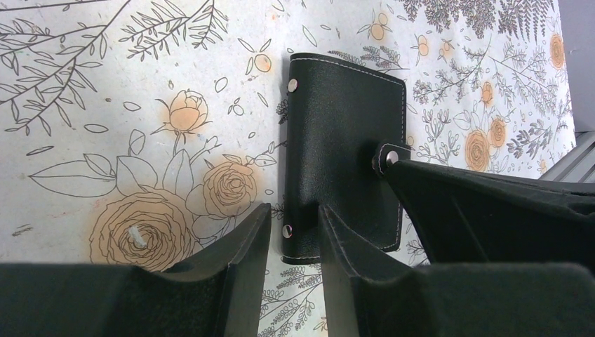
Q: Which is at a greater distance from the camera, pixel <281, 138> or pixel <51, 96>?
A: Looks like pixel <281, 138>.
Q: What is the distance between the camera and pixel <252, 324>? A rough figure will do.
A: Approximately 10 cm.
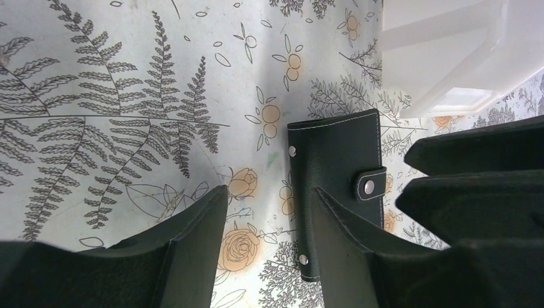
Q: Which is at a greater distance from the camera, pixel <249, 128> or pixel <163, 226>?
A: Looks like pixel <249, 128>.
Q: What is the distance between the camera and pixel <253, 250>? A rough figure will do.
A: Approximately 17 cm.
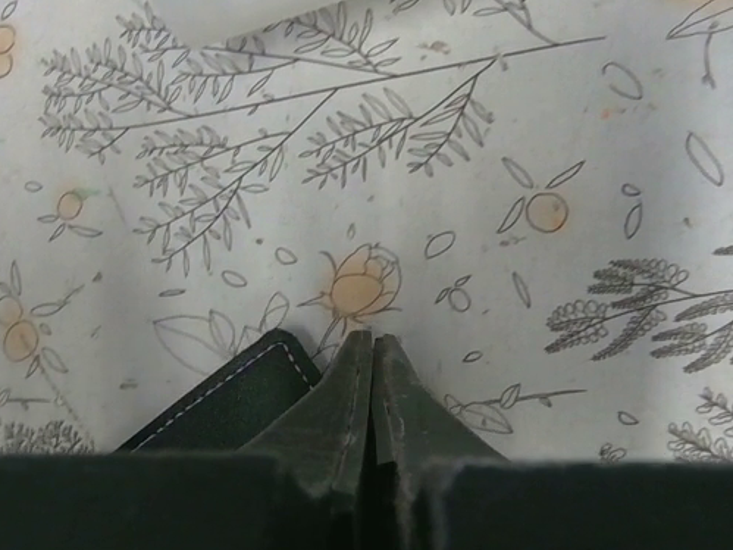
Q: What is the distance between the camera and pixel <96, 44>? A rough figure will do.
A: Approximately 18 cm.
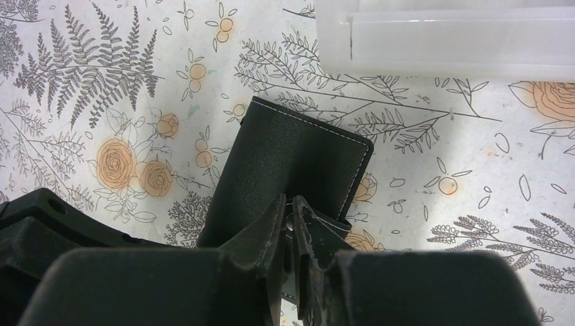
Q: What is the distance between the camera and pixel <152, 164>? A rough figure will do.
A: Approximately 21 cm.
